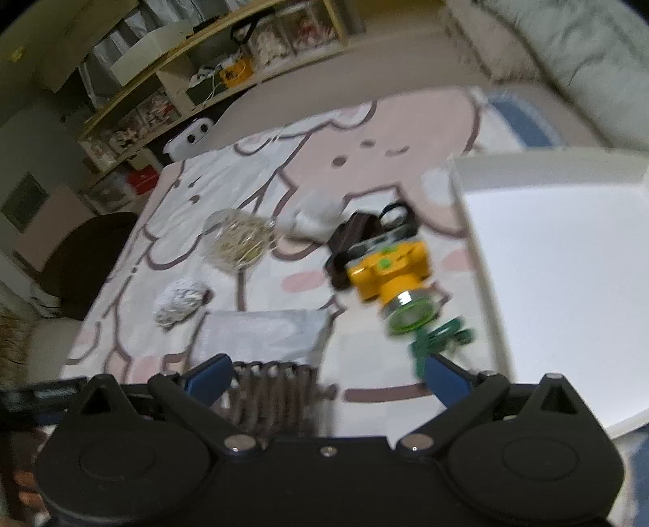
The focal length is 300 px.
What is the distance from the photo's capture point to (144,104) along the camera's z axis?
42.43 inches

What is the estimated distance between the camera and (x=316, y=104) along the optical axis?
611mm

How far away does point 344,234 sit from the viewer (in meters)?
0.295

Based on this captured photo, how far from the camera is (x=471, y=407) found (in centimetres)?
6.7

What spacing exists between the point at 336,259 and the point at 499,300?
0.153 meters

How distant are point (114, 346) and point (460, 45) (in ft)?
3.373

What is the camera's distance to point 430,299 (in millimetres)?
234

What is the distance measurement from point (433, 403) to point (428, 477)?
18.3 cm

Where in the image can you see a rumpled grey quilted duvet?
[568, 60]

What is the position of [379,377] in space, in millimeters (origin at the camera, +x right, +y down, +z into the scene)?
(41, 80, 240)

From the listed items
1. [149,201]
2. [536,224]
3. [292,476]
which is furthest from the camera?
[149,201]

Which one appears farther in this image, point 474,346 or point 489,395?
point 474,346

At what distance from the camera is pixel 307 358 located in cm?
25.5

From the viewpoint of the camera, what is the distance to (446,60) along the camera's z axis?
1.952ft

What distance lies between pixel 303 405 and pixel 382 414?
63 millimetres

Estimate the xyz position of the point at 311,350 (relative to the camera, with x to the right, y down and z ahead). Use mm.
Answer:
(-17, 61, 261)

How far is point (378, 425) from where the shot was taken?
0.214m

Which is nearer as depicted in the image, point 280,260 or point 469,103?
point 280,260

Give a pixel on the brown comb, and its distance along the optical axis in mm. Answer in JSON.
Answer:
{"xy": [270, 395], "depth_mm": 232}
